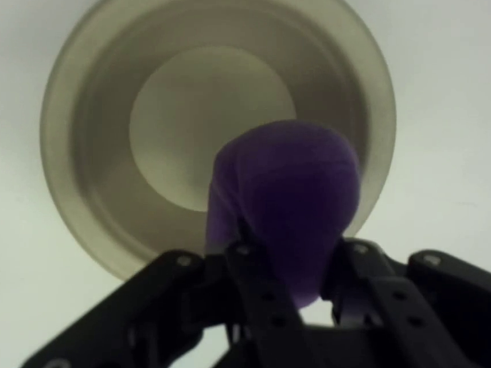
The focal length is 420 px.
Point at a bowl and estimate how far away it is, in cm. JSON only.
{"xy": [207, 54], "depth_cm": 20.5}
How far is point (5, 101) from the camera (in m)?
0.212
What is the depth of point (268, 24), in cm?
18.2
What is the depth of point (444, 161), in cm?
23.3
